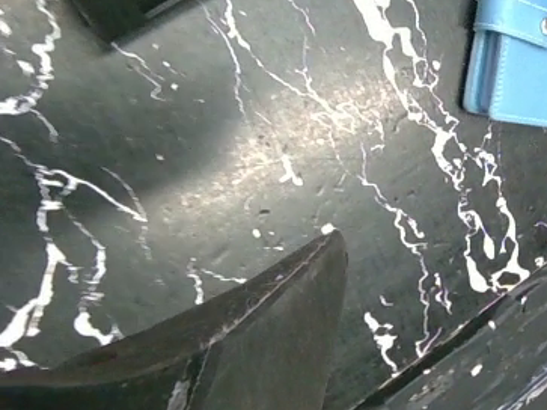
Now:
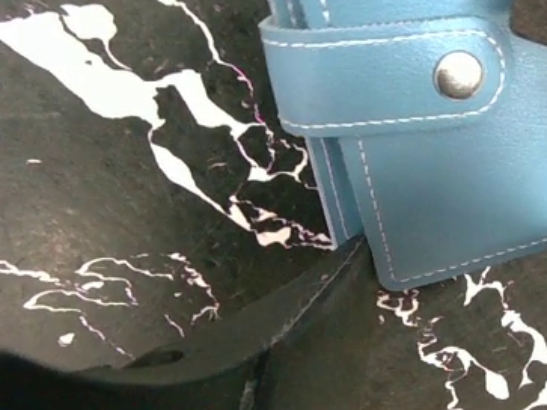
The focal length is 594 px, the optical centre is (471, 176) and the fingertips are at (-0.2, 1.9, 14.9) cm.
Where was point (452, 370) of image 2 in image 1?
[471, 227]
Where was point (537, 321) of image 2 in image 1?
[512, 209]
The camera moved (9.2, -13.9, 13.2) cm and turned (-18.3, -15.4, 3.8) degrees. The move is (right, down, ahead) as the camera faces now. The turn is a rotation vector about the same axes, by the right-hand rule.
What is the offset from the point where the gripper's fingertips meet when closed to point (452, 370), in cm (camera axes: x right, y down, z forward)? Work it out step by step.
Same point in image 1: (471, 227)
Lens distortion: small
Without the rotation = (471, 227) rotated by (18.3, 15.4, -3.8) degrees = (635, 26)
Parallax in y = 26 - 370 = -344 px
Pixels from centre = 26 - 176 = -150 px
Depth = (focal length · move down - pixels from centre · move ahead) / parallax = (594 · (-13.9) - (-150) · 13.2) / (-344) = (-8256.6 - (-1980)) / (-344) = -6276.6 / (-344) = 18.2 cm
Right of the camera = (x - centre x) · depth / focal length = (452 - 471) · 18.2 / 594 = -0.6 cm
Down from the camera = (y - centre y) · depth / focal length = (370 - 176) · 18.2 / 594 = 5.9 cm
Offset = (right, down, depth) - fingertips = (-0.6, 5.9, 18.2) - (-0.2, 1.9, 14.9) = (-0.4, 4.0, 3.3) cm
Would closing now pinch that exact spot? no
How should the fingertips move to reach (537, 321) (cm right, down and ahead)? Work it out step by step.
Same point in image 1: (512, 209)
Lens distortion: small
Without the rotation = (512, 209) rotated by (18.3, 15.4, -3.8) degrees = (681, 2)
Parallax in y = 2 - 321 = -319 px
Pixels from centre = 2 - 176 = -174 px
Depth = (focal length · move down - pixels from centre · move ahead) / parallax = (594 · (-13.9) - (-174) · 13.2) / (-319) = (-8256.6 - (-2296.8)) / (-319) = -5959.8 / (-319) = 18.7 cm
Right of the camera = (x - centre x) · depth / focal length = (537 - 471) · 18.7 / 594 = 2.1 cm
Down from the camera = (y - centre y) · depth / focal length = (321 - 176) · 18.7 / 594 = 4.6 cm
Offset = (right, down, depth) - fingertips = (2.1, 4.6, 18.7) - (-0.2, 1.9, 14.9) = (2.3, 2.7, 3.8) cm
Would closing now pinch that exact spot? no
